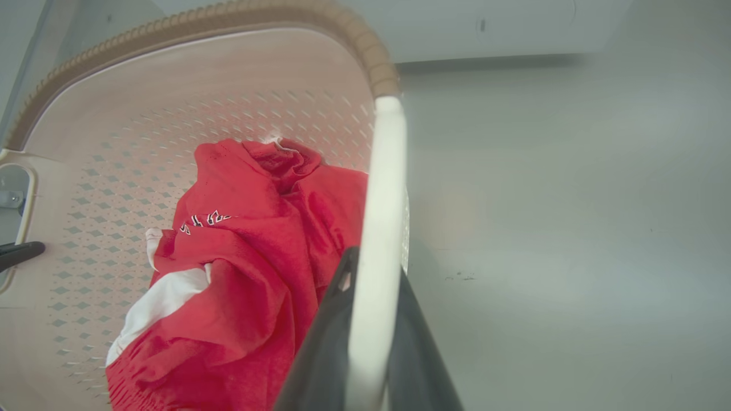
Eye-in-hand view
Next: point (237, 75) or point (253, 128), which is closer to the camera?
point (237, 75)

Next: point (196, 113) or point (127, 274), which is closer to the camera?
point (196, 113)

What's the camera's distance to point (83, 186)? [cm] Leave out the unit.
21.6

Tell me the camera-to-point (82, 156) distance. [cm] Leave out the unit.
20.7

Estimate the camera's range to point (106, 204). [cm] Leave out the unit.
22.8

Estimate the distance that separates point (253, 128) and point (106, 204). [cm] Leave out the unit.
14.3

